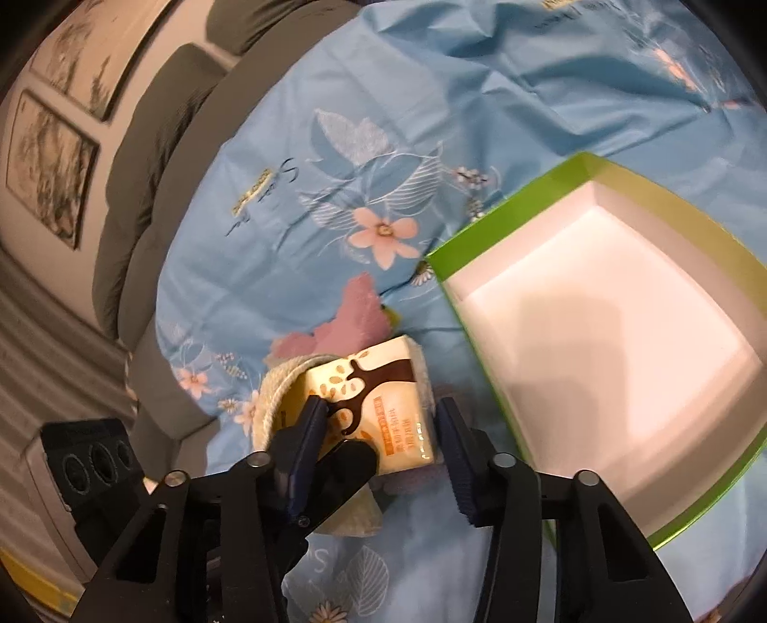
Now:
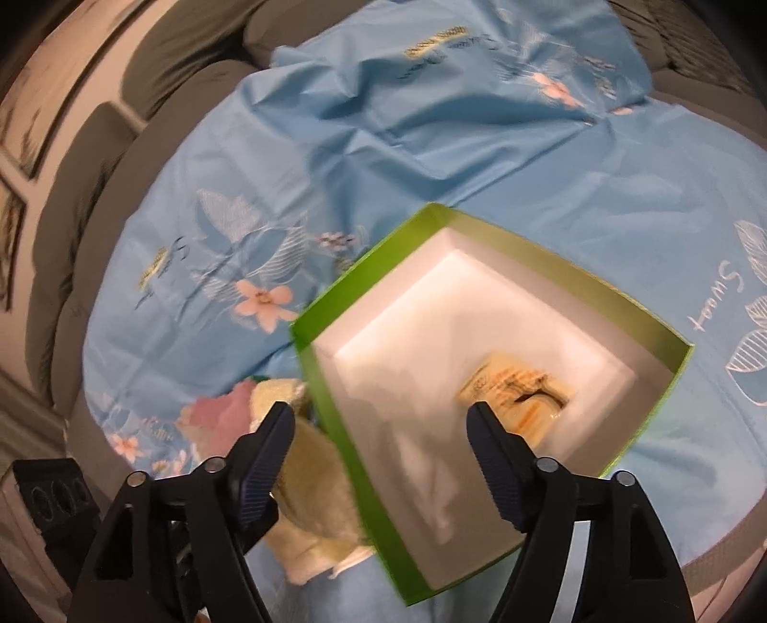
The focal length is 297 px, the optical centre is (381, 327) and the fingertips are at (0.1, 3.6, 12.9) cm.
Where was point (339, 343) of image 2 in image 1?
[473, 285]
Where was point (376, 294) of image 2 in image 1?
[519, 238]
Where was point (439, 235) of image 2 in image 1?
[584, 187]
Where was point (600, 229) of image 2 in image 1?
[735, 215]
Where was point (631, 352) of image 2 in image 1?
[762, 339]
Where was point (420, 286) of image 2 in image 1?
[562, 237]
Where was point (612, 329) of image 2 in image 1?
[751, 312]
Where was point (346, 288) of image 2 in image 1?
[489, 226]
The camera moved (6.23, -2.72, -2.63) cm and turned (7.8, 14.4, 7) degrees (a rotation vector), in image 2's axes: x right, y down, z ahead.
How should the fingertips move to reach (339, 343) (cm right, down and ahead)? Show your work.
In image 1: (473, 285)
Lens distortion: too large to triangulate
Depth by eye ~ 33.5 cm
Right of the camera = (x - centre x) * depth / focal length = (339 - 381) * 33.5 / 297 = -4.7 cm
Down from the camera = (y - centre y) * depth / focal length = (343 - 327) * 33.5 / 297 = 1.8 cm
Offset = (right, down, depth) - fingertips = (-4.7, 1.8, 33.5) - (0.1, 3.6, 12.9) = (-4.8, -1.8, 20.6) cm
Between the fingers? no
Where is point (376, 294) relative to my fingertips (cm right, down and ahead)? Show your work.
In image 1: (519, 238)
Lens distortion: too large to triangulate
Depth by eye ~ 32.1 cm
Right of the camera = (x - centre x) * depth / focal length = (376 - 381) * 32.1 / 297 = -0.5 cm
Down from the camera = (y - centre y) * depth / focal length = (294 - 327) * 32.1 / 297 = -3.6 cm
Offset = (right, down, depth) - fingertips = (-0.5, -3.6, 32.1) - (0.1, 3.6, 12.9) = (-0.6, -7.2, 19.2) cm
Between the fingers? no
